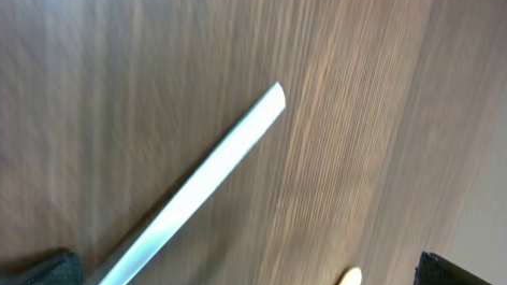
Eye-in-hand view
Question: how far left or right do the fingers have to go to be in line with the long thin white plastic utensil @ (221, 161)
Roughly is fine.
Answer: Maybe 1 centimetre to the left.

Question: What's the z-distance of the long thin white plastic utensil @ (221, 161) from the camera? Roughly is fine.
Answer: About 13 centimetres from the camera.

